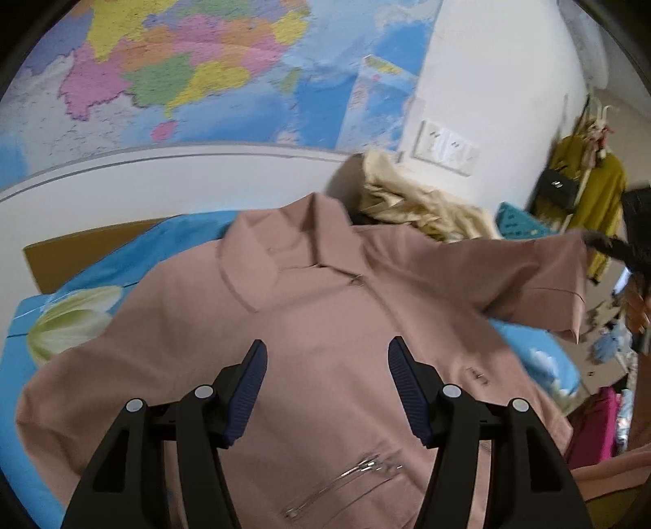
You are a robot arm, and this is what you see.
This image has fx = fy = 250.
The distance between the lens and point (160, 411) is 6.4 cm.
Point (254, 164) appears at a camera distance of 33.1 cm.
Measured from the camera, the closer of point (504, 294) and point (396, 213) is point (504, 294).
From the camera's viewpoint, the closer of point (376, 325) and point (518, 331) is point (376, 325).
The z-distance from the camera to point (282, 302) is 27.2 cm.
